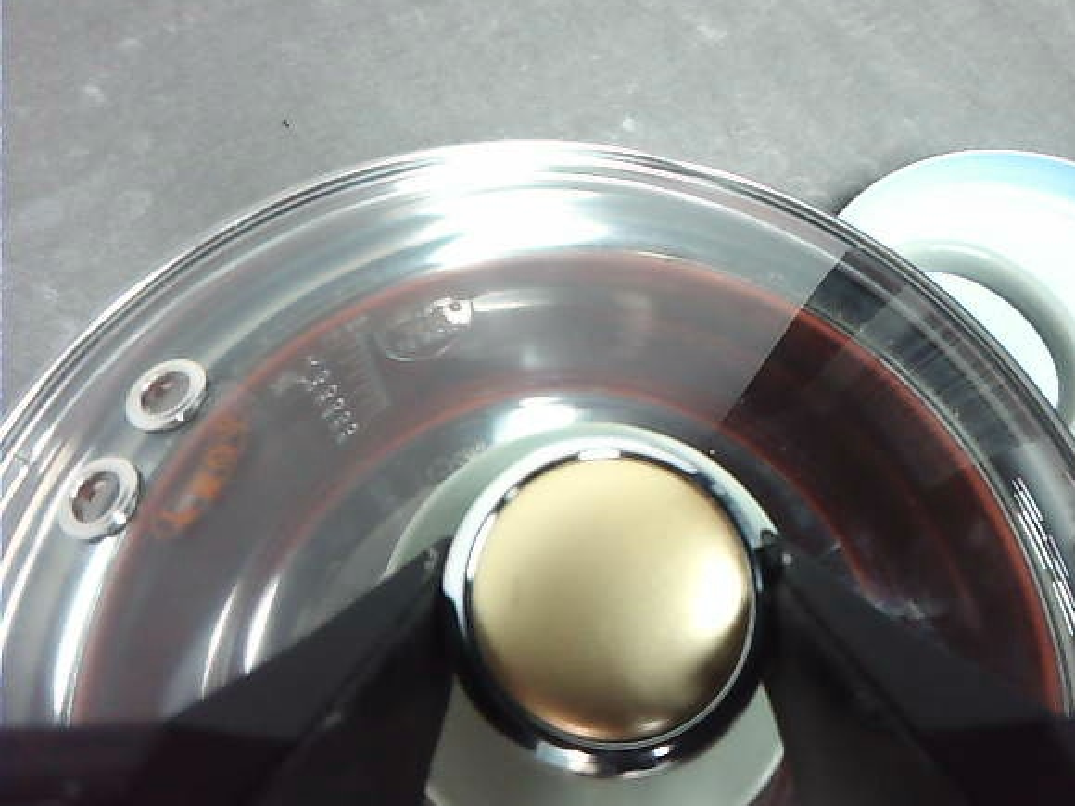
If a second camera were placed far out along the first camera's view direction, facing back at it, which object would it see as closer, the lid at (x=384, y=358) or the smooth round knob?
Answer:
the lid
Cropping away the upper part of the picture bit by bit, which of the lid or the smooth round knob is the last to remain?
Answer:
the smooth round knob
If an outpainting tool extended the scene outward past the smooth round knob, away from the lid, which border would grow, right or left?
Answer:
right
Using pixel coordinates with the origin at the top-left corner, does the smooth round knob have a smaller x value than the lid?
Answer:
no
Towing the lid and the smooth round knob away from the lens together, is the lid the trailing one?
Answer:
no
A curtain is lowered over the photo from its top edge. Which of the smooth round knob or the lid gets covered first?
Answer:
the lid
